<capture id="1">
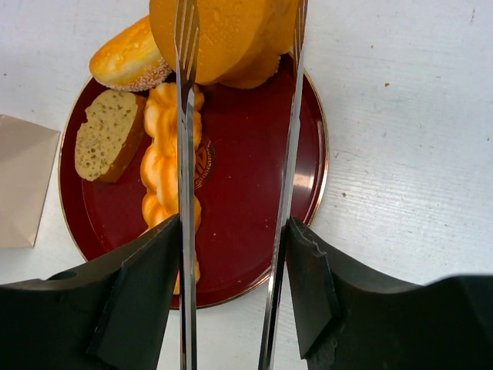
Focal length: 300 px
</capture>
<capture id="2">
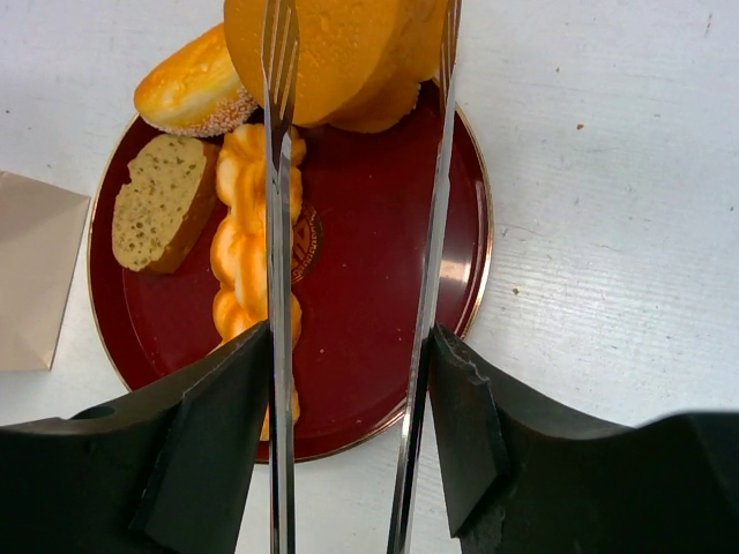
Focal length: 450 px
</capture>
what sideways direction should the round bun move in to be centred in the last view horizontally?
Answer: Right
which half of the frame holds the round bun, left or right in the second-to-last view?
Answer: Left
